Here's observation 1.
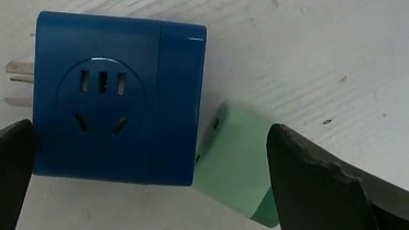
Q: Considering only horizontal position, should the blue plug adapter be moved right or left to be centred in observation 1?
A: right
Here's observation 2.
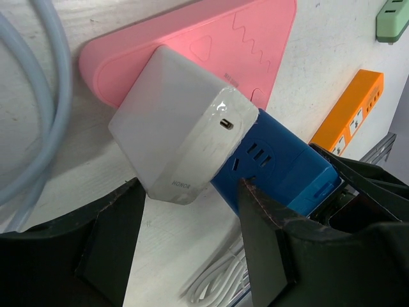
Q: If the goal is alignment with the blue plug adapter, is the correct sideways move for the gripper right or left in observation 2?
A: right
